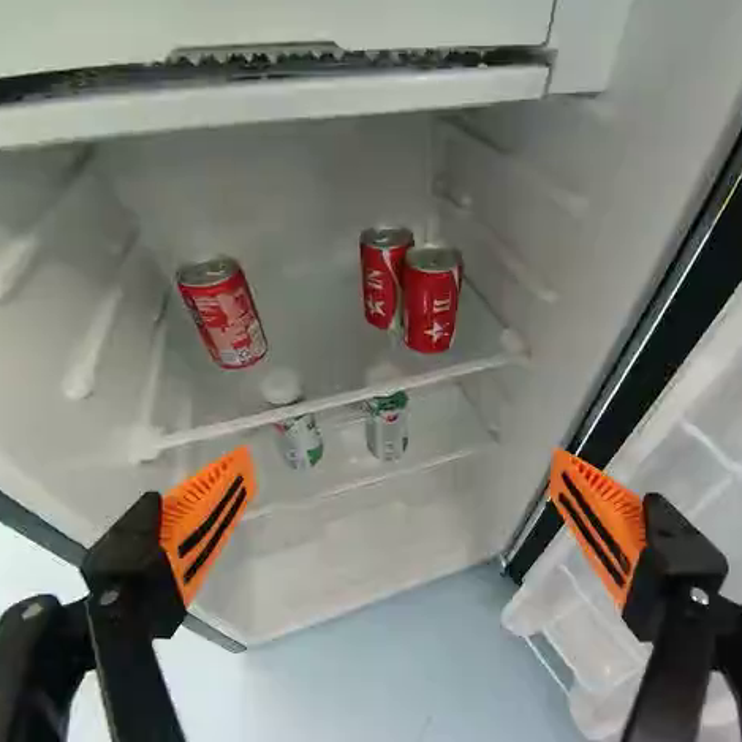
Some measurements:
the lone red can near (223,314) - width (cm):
6
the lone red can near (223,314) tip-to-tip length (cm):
11
